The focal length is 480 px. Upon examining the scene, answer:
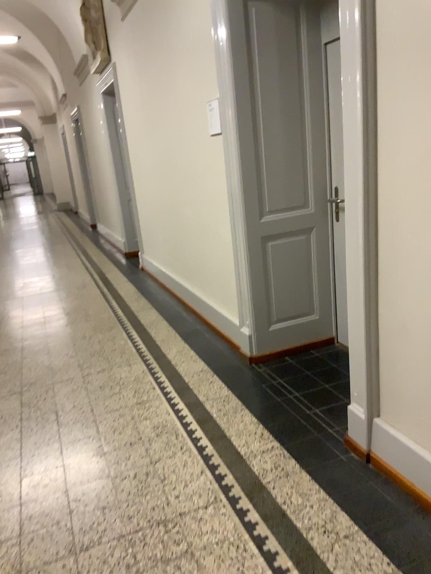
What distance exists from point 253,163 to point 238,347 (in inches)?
51.2

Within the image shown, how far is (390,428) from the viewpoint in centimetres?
201

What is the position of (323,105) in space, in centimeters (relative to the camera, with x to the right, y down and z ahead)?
(69, -111, 302)

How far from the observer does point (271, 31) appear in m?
2.81

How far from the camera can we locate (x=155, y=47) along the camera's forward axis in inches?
164

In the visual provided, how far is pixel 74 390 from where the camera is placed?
3139 mm

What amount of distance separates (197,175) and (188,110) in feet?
1.59

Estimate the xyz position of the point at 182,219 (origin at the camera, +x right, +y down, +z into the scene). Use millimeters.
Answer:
(-295, -551, 4320)

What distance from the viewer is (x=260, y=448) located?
2324 mm

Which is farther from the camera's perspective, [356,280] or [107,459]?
[107,459]

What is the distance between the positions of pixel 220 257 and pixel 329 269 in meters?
0.80

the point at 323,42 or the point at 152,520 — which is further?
the point at 323,42

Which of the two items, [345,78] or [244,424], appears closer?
[345,78]

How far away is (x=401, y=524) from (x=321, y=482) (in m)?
0.36

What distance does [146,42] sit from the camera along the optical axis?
443cm

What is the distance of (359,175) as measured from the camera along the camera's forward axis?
184cm

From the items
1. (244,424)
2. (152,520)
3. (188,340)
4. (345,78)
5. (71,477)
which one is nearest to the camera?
(345,78)

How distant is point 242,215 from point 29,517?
1.96 metres

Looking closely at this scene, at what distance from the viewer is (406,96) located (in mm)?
1596

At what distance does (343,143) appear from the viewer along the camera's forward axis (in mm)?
1877

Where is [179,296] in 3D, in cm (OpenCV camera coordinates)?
(-35, 15, 476)

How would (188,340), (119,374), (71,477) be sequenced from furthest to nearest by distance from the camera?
(188,340) > (119,374) > (71,477)

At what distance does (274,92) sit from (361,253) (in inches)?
55.7
